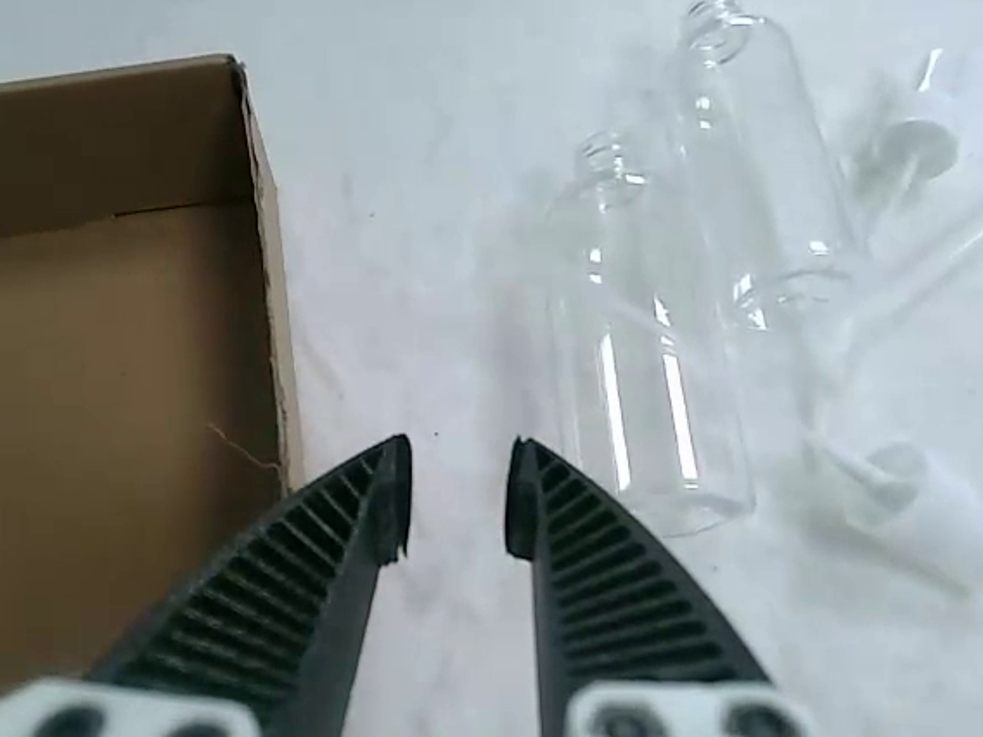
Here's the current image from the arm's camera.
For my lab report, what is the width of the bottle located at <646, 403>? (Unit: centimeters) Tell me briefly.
Close to 5.4 centimeters.
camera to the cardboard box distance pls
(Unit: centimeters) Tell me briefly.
About 22.7 centimeters.
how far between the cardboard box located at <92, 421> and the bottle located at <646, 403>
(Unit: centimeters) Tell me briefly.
About 16.2 centimeters, straight-line.
